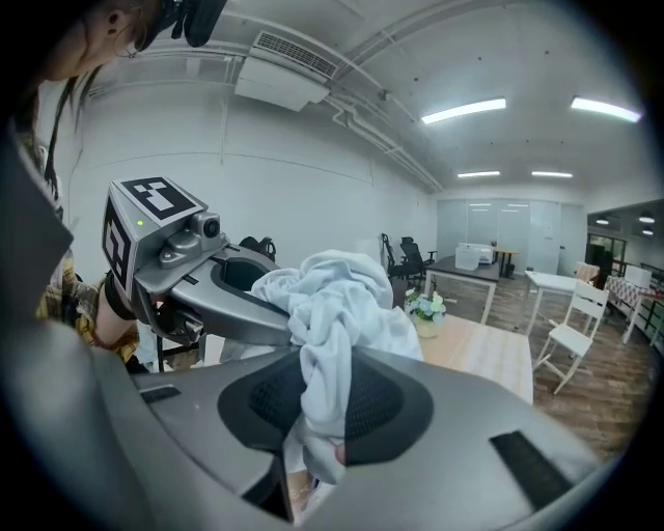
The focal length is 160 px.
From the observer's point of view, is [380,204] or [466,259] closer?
[466,259]

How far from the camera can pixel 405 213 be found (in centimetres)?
368.4

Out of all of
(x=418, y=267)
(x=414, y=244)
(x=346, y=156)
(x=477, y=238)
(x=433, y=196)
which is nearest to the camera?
(x=346, y=156)

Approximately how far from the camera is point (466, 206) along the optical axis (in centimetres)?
405.6

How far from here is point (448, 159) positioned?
3689 millimetres

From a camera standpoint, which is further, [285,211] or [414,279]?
[414,279]

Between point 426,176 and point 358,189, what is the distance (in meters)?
2.561

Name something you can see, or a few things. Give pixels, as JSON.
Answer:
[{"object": "garment", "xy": [330, 317]}]

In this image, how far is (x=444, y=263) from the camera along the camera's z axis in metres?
1.731

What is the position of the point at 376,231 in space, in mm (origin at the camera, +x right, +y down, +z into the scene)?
(853, -627, 2988)

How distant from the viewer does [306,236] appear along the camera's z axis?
2.048 metres

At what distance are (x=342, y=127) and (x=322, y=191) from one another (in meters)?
1.369

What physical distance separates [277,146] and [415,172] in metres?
3.314

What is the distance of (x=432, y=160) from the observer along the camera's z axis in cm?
374.1

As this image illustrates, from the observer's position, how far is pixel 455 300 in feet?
7.293

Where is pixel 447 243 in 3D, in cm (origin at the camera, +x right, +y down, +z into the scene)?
(401.0, -71.1, 472.8)

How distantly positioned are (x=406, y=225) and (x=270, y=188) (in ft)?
11.063

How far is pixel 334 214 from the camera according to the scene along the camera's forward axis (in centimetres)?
229.9
